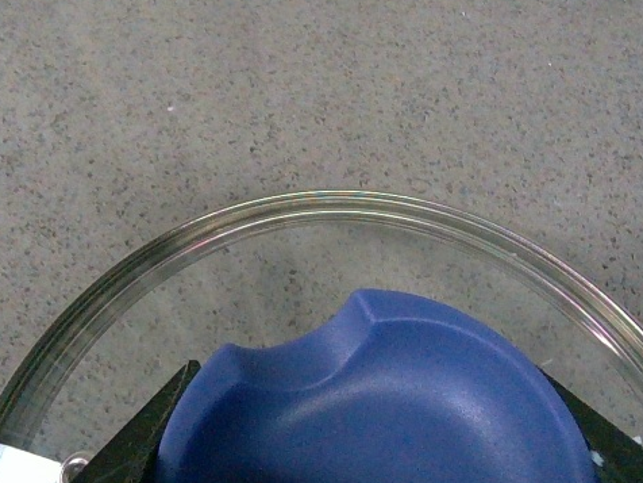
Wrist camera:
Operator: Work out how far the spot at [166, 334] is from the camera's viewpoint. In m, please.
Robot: About 0.189 metres
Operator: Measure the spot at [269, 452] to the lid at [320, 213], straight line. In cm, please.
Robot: About 8.5 centimetres
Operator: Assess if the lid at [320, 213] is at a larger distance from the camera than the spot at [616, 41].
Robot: No
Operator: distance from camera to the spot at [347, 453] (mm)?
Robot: About 79 millimetres
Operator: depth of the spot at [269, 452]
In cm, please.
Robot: About 7.7 centimetres
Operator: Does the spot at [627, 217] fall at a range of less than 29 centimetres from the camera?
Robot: Yes
